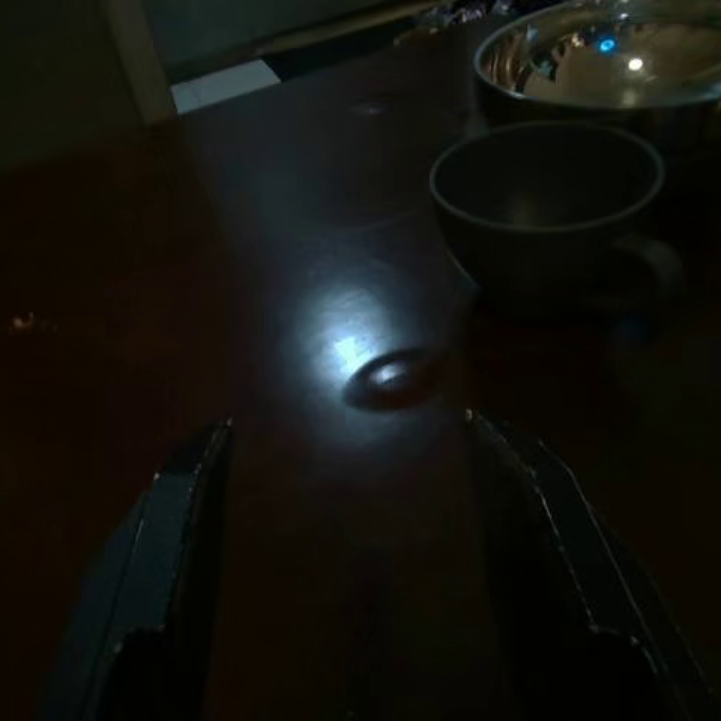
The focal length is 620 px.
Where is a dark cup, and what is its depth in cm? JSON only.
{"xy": [543, 203], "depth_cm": 31.9}
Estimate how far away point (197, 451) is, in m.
0.091
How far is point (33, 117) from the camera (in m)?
0.873
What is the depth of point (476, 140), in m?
0.310
